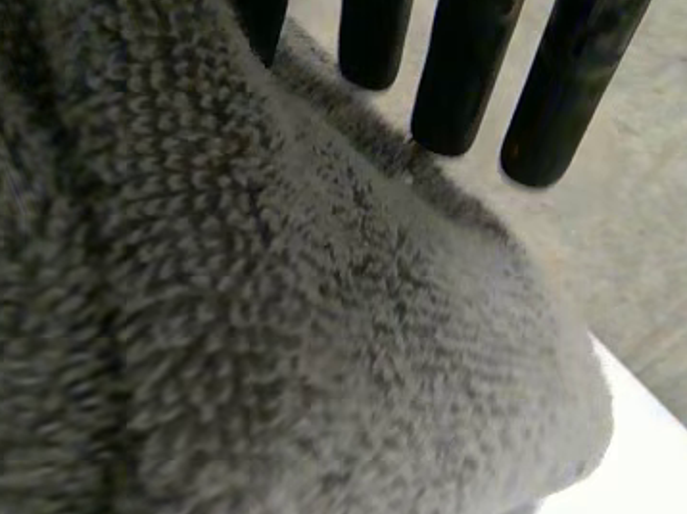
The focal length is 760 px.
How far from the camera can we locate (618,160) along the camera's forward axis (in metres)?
0.695

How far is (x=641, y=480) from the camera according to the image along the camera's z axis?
1.181 feet

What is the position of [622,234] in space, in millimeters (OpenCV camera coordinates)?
(236, -18, 683)

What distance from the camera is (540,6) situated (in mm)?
747

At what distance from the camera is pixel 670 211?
0.667 meters

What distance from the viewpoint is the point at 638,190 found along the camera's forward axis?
0.683 metres

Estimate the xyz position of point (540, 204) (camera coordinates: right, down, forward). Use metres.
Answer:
(0.177, -0.047, 0.723)

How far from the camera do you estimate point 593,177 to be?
703mm

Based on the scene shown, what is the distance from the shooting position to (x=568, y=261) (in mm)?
701

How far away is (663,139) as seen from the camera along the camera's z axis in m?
0.679

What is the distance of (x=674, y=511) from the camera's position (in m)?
0.358

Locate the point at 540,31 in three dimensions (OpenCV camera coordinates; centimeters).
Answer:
(18.0, -20.9, 74.4)
